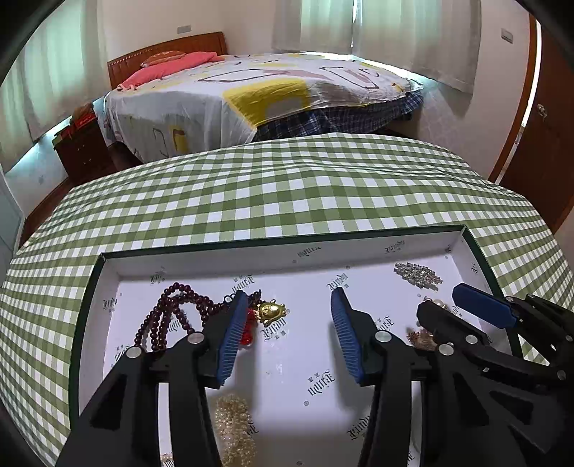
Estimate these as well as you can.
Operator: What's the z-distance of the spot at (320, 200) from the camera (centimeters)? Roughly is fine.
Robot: Approximately 22 centimeters.
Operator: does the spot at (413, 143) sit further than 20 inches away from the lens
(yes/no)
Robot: no
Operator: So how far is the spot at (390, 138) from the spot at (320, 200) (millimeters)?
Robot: The distance is about 272 millimeters.
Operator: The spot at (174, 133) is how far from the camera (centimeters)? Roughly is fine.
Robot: 49 centimeters or so.
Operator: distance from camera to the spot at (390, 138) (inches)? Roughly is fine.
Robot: I'd say 14 inches.
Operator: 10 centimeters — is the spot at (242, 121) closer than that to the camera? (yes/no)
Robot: no
